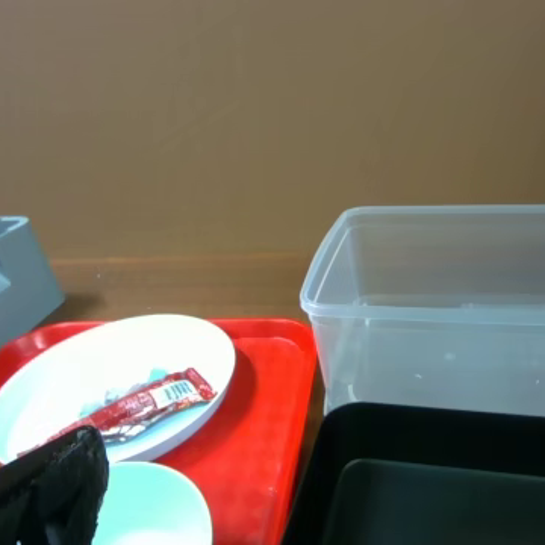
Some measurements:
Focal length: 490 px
If this image were displayed mirrored, would the part of the black tray at (426, 476) show up on the left or right half?
=> left
Would cropping away the right half of the photo leave the part of the plate at (112, 358) in it?
=> yes
